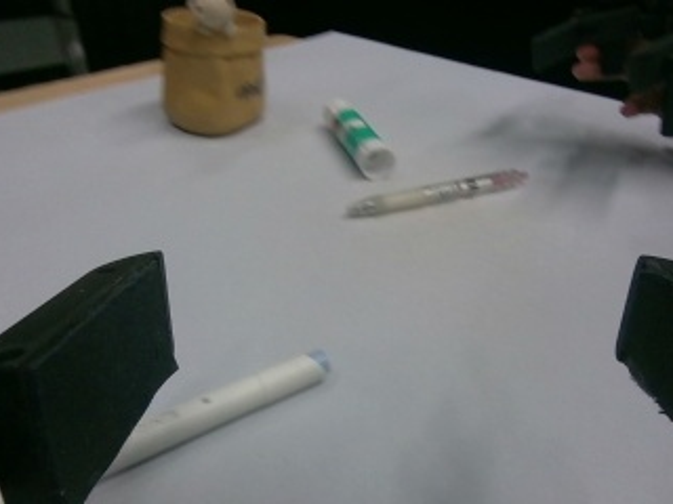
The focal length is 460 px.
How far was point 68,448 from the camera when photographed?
0.202 feet

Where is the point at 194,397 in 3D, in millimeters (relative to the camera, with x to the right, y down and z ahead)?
(-53, 55, 172)

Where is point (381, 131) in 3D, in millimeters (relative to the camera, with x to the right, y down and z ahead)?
(39, -104, 393)

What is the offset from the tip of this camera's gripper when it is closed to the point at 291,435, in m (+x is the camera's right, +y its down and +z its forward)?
(-0.029, 0.058, 0.050)

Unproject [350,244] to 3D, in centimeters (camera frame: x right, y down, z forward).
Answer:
(0.8, -0.4, 25.9)

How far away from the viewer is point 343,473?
0.153 meters

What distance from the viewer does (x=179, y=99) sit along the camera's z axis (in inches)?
13.54

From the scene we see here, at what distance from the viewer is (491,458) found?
16.0 centimetres

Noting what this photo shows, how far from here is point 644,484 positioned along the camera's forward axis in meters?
0.156

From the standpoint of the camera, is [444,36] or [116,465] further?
[444,36]

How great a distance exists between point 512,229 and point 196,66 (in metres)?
0.247

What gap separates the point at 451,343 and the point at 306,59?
1.469 feet

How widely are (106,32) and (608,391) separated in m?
2.525

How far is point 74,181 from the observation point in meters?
0.290

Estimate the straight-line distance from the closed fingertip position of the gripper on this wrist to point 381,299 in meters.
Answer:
0.112

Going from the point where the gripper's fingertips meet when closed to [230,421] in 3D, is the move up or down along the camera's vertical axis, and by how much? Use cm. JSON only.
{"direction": "down", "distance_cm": 5.3}

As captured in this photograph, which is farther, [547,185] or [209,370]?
[547,185]

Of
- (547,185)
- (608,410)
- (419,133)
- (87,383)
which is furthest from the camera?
(419,133)

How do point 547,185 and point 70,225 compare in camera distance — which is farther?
point 547,185

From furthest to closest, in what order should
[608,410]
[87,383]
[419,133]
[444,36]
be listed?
1. [444,36]
2. [419,133]
3. [608,410]
4. [87,383]

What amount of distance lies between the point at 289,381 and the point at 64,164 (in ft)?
0.778

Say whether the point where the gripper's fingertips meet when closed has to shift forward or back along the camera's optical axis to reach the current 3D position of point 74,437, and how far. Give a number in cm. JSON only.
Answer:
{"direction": "back", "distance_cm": 5.0}

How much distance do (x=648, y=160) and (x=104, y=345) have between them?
17.77 inches

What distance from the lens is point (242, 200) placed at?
0.287 meters

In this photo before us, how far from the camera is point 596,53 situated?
1.158 ft

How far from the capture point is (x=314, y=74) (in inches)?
19.95

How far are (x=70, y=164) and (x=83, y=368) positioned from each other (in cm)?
29.0
